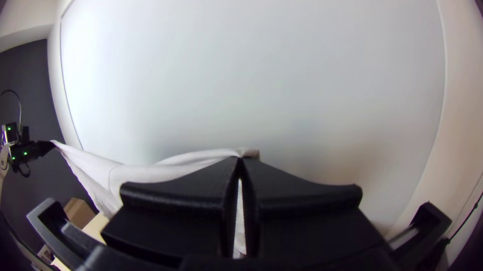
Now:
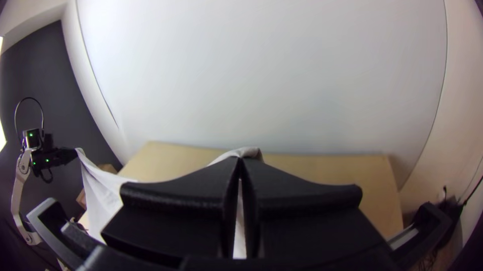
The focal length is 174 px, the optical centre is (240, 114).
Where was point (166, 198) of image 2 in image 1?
on the gripper
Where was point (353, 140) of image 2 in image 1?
hidden
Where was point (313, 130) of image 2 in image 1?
hidden
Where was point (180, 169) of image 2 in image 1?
hidden
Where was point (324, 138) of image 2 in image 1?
hidden
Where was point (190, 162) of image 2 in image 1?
hidden
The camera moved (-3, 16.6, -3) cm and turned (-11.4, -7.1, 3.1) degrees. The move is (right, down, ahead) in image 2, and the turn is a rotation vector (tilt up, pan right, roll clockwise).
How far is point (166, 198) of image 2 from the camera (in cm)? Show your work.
Same point in image 1: it moves with the camera, so can't triangulate
Estimated depth: about 3.7 cm
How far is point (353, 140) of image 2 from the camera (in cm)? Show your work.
Same point in image 1: hidden, so can't triangulate
Estimated depth: about 53.5 cm
